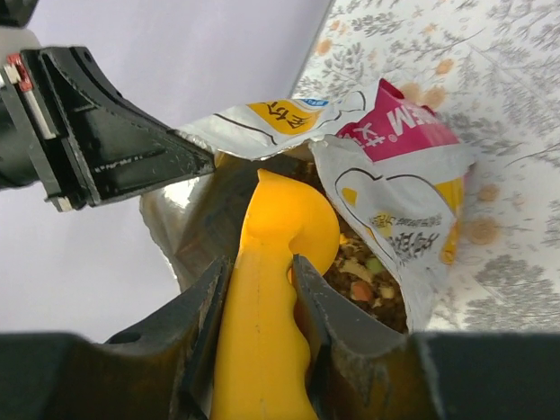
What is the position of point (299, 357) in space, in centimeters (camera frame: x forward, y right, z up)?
(8.8, 0.4, -3.3)

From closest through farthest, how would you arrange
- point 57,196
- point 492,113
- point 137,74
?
point 57,196
point 492,113
point 137,74

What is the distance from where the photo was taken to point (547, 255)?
349mm

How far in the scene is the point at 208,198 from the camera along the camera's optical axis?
0.971ft

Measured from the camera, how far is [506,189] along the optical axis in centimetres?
39.0

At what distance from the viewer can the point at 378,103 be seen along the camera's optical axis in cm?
32.0

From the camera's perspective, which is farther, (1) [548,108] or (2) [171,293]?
(2) [171,293]

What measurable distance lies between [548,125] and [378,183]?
0.22 m

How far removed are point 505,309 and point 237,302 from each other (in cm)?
34.4

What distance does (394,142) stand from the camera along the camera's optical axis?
1.010 ft

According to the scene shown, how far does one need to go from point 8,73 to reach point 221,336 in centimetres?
21.0

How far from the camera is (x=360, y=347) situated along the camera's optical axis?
0.217 ft

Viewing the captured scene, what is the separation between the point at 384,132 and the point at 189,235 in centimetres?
17.2

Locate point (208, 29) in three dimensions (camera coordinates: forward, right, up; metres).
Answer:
(0.674, -0.126, 0.315)

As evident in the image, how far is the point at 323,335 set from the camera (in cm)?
7.8

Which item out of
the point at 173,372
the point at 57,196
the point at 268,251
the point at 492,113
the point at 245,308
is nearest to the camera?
the point at 173,372

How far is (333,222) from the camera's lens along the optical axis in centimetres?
18.5

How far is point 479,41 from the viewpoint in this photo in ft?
1.48

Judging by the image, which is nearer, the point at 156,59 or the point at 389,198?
the point at 389,198

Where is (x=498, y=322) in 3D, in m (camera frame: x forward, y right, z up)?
(0.367, 0.203, -0.105)

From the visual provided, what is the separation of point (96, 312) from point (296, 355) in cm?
80.5

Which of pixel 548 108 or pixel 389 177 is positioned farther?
pixel 548 108

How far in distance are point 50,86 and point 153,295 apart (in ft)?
2.20
